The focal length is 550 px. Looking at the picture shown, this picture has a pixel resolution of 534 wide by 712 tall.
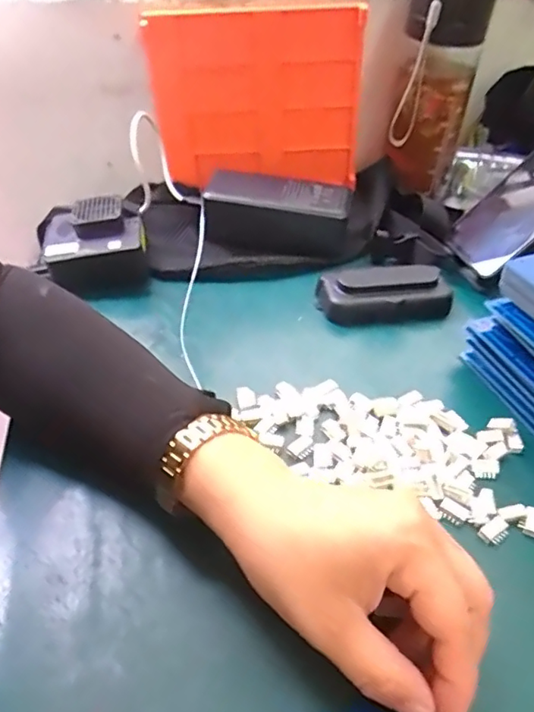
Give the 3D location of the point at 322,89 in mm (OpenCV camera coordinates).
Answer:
(52, -249, 510)

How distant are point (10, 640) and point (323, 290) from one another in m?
0.32

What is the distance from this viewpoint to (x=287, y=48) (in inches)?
18.90

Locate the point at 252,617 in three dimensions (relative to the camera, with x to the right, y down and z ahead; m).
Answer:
(-0.007, 0.128, 0.272)

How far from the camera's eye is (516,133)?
1.877 feet

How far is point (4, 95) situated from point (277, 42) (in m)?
0.28

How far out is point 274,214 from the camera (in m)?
0.51

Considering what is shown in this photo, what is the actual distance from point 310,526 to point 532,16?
588 millimetres

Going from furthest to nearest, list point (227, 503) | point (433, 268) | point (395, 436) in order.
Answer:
point (433, 268)
point (395, 436)
point (227, 503)

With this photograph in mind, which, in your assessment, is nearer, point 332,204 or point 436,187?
point 332,204

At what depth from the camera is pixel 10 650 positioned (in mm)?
260

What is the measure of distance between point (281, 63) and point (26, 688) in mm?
490

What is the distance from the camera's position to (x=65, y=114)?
0.54 metres

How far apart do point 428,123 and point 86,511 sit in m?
0.45

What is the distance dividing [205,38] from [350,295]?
0.27 metres

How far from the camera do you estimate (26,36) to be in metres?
0.52

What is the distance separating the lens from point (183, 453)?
26.5 cm

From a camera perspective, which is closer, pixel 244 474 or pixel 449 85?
pixel 244 474

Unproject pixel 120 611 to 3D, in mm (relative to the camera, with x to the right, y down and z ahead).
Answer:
(-72, 126, 274)

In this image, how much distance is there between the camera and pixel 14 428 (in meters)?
0.34

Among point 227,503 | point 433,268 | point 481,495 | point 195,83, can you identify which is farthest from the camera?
point 195,83

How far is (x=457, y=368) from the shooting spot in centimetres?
41.9

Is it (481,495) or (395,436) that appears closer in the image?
(481,495)
